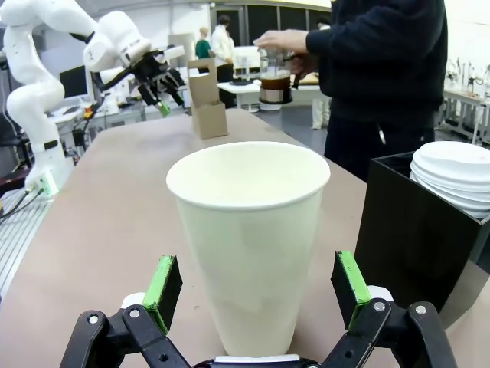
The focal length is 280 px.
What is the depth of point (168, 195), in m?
0.483
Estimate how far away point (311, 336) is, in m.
0.222
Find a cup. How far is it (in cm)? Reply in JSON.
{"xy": [249, 238], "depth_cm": 12.3}
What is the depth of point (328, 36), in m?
0.510
